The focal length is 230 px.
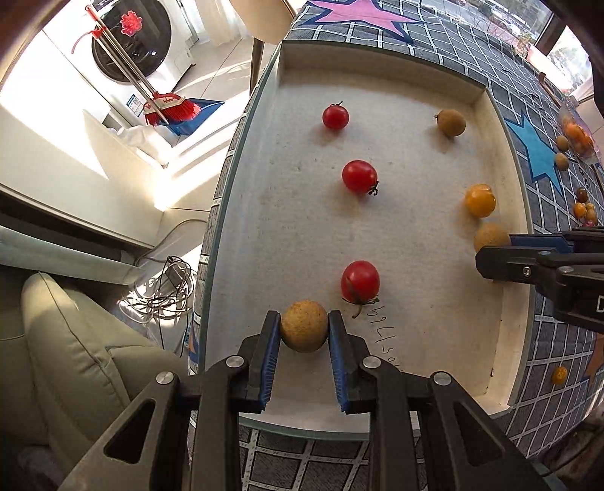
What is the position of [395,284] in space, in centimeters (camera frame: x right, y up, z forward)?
(5.7, -1.7, 13.9)

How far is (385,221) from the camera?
0.15 m

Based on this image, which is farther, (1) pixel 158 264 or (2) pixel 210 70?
(2) pixel 210 70

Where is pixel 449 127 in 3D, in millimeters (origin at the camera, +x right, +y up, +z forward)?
(119, 106, 141)

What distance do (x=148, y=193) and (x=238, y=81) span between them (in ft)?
2.30

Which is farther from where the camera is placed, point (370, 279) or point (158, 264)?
point (158, 264)

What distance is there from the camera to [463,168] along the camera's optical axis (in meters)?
0.15

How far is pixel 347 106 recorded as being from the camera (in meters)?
0.16

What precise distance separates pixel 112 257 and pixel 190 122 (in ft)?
2.04

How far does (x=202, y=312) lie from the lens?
4.42 inches

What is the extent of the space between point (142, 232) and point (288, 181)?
0.77 m

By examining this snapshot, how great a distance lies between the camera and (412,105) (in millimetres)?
163

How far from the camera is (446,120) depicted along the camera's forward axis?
139mm

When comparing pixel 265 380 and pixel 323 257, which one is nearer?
pixel 265 380

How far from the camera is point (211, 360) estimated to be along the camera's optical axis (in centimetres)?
11.6

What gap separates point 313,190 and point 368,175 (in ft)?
0.13

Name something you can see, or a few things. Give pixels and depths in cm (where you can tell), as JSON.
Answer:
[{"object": "star-patterned tablecloth", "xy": [529, 113]}, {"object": "orange tomato", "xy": [479, 200], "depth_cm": 12.6}, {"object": "brown longan", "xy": [451, 122], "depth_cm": 13.8}, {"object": "white tray", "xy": [378, 83], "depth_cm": 16.8}]

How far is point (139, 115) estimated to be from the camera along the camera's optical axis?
0.71 meters
